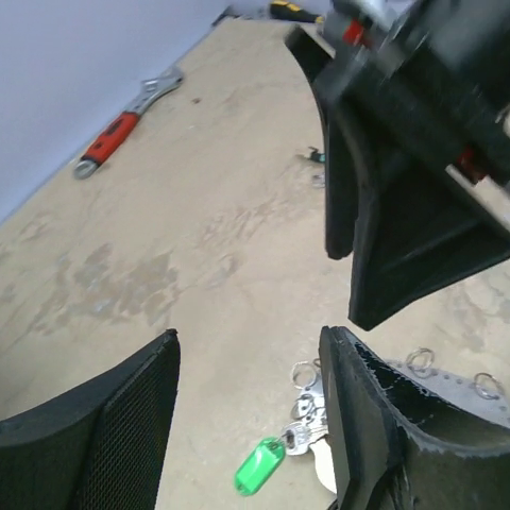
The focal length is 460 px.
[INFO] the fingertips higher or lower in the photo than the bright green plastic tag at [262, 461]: higher
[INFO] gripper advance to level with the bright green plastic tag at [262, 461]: 3.9cm
